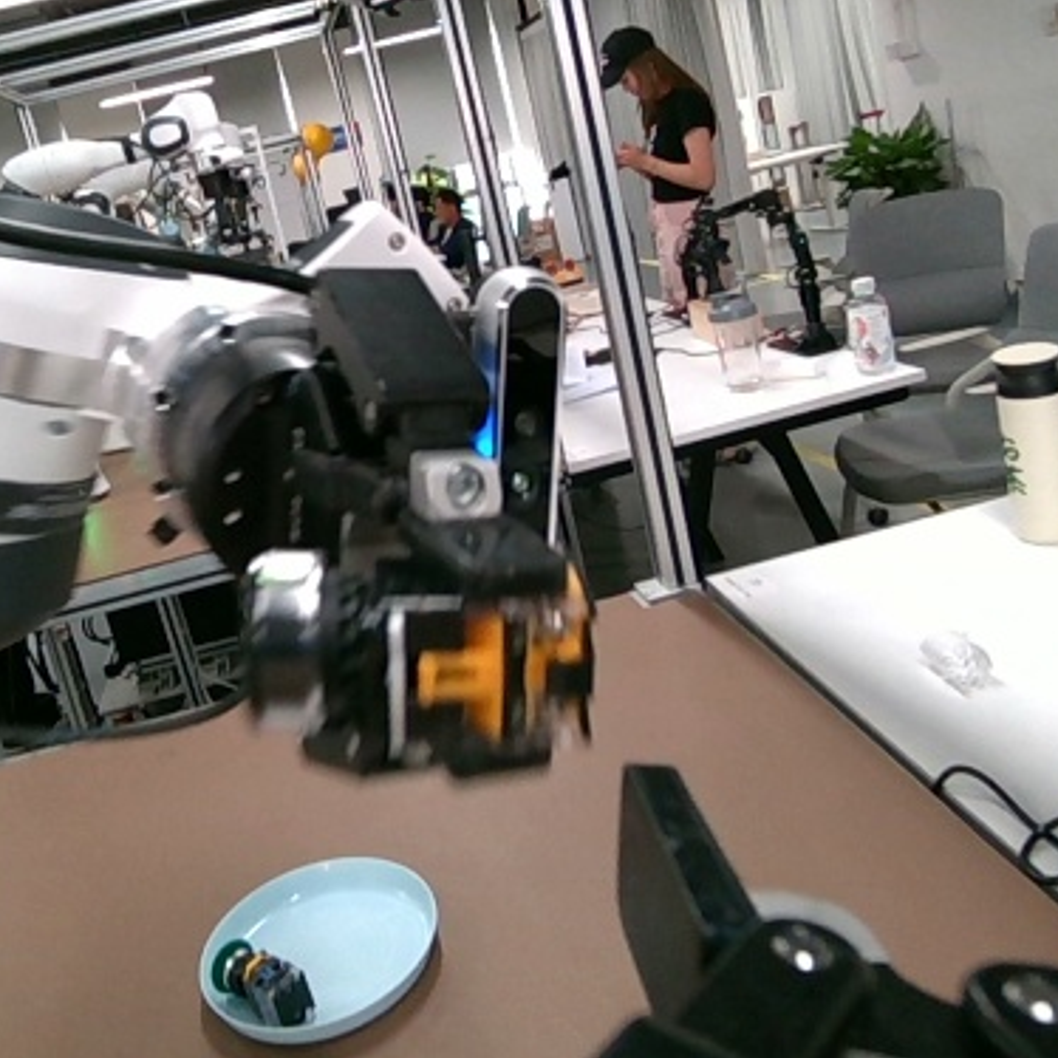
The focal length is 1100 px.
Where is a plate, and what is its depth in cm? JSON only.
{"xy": [352, 920], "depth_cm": 86.6}
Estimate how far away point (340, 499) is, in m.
0.313
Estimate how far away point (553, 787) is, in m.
0.993
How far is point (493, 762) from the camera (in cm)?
28.2
